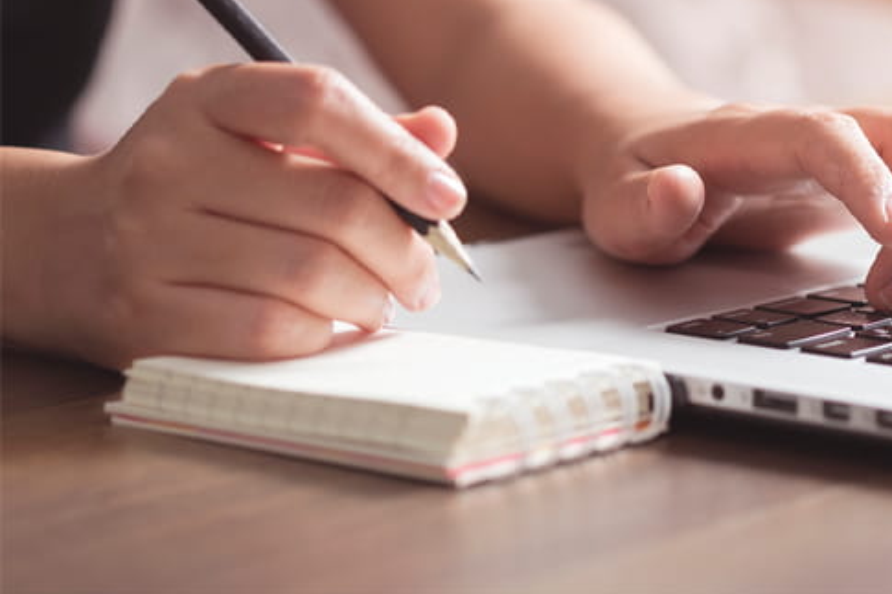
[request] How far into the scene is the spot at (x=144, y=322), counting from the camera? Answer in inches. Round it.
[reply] 26 inches.
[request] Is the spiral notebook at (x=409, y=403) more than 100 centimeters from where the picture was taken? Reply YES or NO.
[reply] NO.
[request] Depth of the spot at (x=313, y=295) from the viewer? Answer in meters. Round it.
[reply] 0.65 meters.
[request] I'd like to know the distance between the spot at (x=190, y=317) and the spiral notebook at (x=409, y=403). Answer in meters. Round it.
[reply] 0.09 meters.
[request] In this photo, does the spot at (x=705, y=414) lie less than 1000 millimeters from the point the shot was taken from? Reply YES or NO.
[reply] YES.
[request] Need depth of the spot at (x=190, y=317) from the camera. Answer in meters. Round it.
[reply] 0.65 meters.
